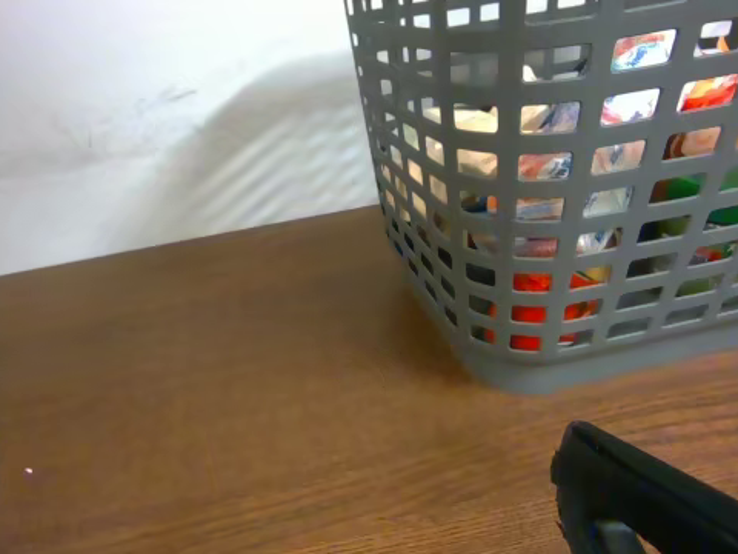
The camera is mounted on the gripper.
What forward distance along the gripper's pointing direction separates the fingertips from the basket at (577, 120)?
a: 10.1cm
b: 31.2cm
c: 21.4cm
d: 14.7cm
d
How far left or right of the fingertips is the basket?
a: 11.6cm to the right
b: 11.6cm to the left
a
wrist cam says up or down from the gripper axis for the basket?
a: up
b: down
a
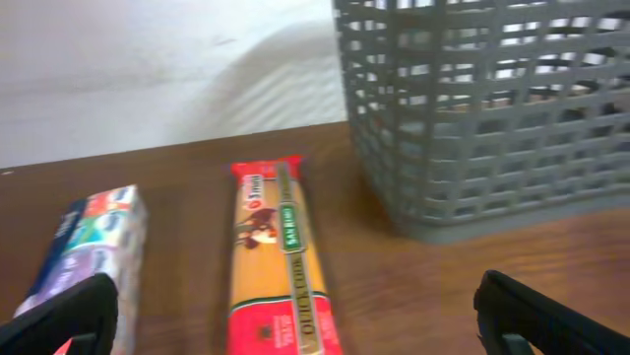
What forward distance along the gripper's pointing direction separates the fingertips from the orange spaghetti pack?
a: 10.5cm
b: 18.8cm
a
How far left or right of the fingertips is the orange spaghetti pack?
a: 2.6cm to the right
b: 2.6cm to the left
b
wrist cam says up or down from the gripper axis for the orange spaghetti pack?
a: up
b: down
b
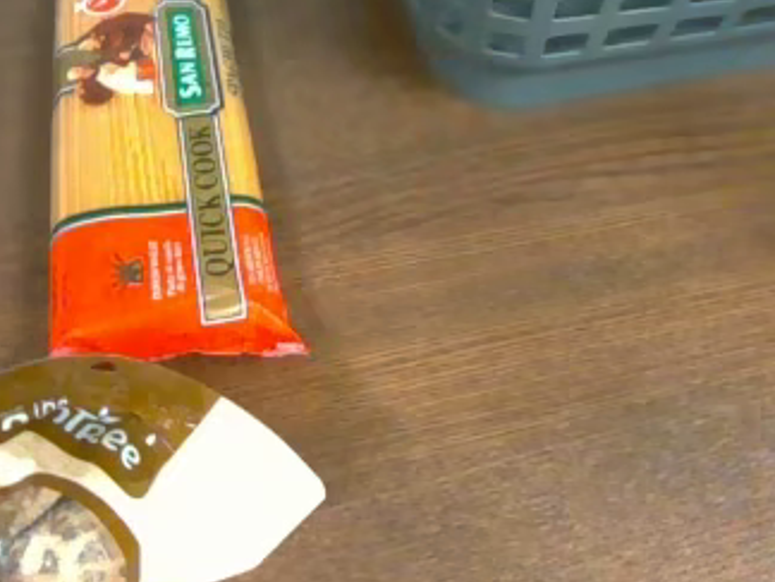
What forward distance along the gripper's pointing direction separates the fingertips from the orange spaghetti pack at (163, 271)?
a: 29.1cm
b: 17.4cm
b
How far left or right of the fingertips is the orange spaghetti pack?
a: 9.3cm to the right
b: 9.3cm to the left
b
